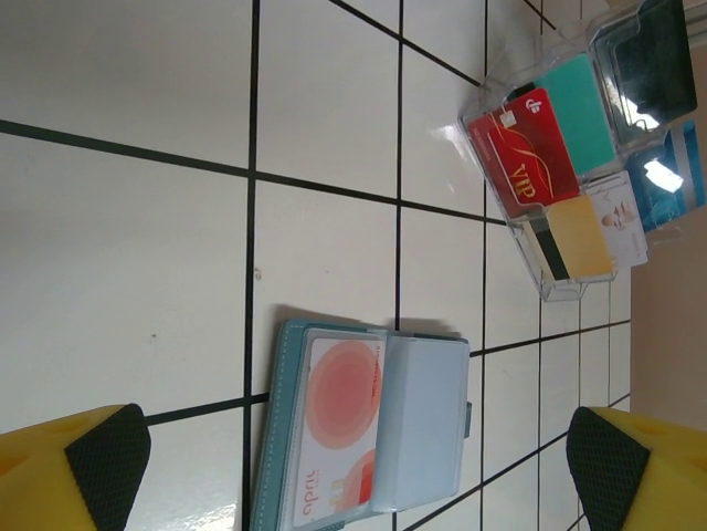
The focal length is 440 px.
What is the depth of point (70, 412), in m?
0.15
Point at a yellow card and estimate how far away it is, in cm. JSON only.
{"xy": [580, 238], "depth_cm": 35.6}
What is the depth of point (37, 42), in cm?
14.0
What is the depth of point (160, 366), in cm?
16.6
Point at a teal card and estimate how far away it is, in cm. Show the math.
Location: (580, 111)
Edge pixels: (559, 125), (602, 105)
Size in pixels = √((602 - 559)² + (125 - 105)²) = 47 px
Real size ≈ 3.1 cm
Depth = focal length · real size / size in pixels = 440 · 3.1 / 47 = 29.0 cm
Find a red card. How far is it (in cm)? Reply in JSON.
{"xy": [525, 155], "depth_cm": 31.4}
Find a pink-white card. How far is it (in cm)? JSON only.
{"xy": [337, 415], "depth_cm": 21.6}
